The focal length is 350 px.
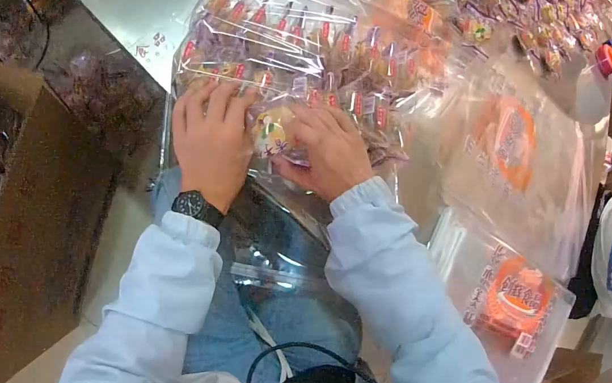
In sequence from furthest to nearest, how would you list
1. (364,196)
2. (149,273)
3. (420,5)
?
(420,5) → (364,196) → (149,273)

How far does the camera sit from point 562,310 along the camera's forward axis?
55.3 centimetres

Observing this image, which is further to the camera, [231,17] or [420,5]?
[420,5]

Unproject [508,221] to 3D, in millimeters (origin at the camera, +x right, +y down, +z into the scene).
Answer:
(391, 60, 591)

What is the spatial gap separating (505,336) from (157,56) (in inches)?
28.92

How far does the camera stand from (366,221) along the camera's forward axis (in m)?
0.385

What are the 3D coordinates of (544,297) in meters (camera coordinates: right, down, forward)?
(0.471, 0.212, 0.548)

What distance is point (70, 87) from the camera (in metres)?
0.866

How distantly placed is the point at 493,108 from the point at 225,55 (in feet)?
1.673

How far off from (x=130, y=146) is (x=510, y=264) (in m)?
1.040

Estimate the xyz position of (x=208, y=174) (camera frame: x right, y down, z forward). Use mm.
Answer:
(-106, -19, 370)

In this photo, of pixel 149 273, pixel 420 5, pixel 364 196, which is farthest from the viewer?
pixel 420 5

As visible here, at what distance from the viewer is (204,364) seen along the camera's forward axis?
43.1cm

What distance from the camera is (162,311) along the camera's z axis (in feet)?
0.992

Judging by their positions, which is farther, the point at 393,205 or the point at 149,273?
the point at 393,205

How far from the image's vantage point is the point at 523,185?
2.007 feet

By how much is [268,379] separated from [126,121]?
0.882 metres

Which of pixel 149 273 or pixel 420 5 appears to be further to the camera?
pixel 420 5

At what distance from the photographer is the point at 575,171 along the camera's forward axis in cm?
67.1

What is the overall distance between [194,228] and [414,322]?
25.7 cm

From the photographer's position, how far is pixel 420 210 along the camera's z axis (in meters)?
0.540

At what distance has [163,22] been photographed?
0.442 m

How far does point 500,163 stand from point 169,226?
0.585 meters
